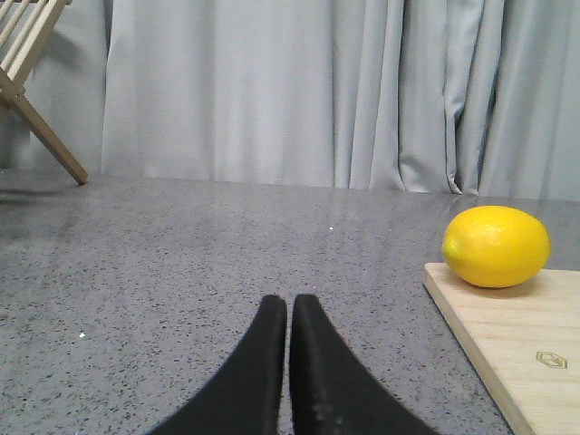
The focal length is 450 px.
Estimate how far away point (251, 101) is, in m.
0.716
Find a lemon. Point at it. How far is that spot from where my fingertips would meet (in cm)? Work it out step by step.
Where the fingertips would meet: at (289, 326), depth ≈ 11.6 cm
Lemon: at (496, 245), depth ≈ 33.3 cm
Forward = object depth - fingertip depth = 33.3 - 11.6 = 21.7 cm
Right of the fingertips ≈ 15.3 cm
Down from the fingertips ≈ 0.1 cm
Distance = √(forward² + right² + down²) = √(21.7² + 15.3² + 0.1²) = 26.6 cm
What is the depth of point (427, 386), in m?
0.272
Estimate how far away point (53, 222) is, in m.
0.511
